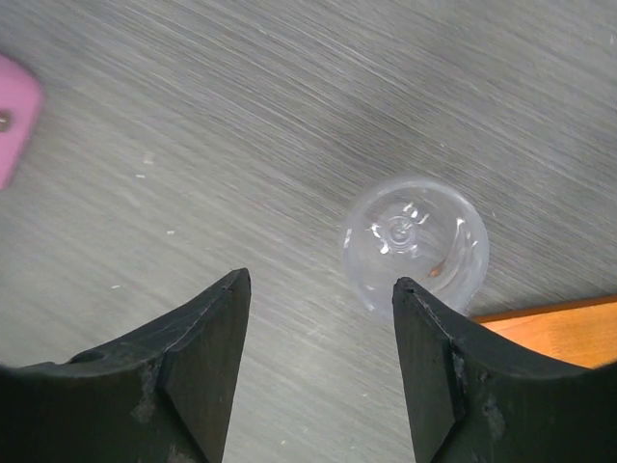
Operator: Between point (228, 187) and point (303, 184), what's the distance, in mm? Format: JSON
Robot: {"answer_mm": 65}
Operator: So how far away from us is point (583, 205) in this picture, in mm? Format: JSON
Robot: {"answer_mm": 319}
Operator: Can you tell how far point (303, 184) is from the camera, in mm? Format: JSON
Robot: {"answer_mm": 350}
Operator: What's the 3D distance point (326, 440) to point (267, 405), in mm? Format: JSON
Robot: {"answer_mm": 60}
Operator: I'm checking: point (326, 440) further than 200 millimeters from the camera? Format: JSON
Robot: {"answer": true}
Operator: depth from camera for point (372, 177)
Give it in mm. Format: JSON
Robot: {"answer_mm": 341}
